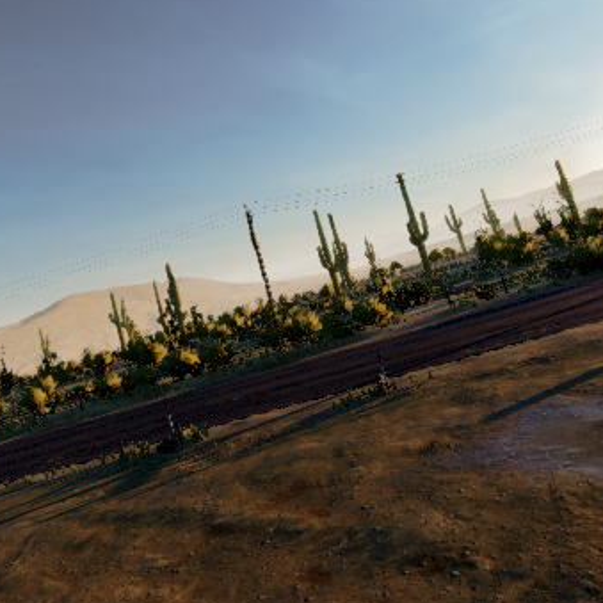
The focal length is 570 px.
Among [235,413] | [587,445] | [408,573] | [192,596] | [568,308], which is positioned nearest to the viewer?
[408,573]

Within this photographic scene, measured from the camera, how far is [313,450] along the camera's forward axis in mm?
13799

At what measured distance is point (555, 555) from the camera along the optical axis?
774cm

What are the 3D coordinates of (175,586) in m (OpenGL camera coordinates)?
(-2.02, -4.27, -9.28)

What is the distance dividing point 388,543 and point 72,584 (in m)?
5.52

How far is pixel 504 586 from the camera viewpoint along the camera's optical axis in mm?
7412

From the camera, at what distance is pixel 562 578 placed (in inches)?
287

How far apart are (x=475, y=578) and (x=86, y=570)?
22.3 ft

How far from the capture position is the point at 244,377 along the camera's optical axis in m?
26.8

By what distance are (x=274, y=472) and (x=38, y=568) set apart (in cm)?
500

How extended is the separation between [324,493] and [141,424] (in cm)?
1250

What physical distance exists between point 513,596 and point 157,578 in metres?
5.38

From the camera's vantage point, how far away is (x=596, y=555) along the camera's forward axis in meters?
7.55

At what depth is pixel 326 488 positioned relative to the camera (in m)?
11.6

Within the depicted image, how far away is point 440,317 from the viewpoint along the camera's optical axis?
2959 centimetres

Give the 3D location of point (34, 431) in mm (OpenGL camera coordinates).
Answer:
(-13401, -6369, -28124)

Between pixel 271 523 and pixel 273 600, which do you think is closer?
pixel 273 600

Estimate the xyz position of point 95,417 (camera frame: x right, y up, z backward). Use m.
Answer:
(-10.14, -5.49, -27.64)

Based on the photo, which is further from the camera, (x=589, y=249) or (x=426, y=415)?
(x=589, y=249)

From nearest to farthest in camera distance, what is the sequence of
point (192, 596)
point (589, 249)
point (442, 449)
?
1. point (192, 596)
2. point (442, 449)
3. point (589, 249)

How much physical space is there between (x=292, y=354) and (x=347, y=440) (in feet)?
52.0

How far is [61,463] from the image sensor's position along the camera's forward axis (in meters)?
18.8

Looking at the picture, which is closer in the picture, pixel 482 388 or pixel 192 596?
pixel 192 596
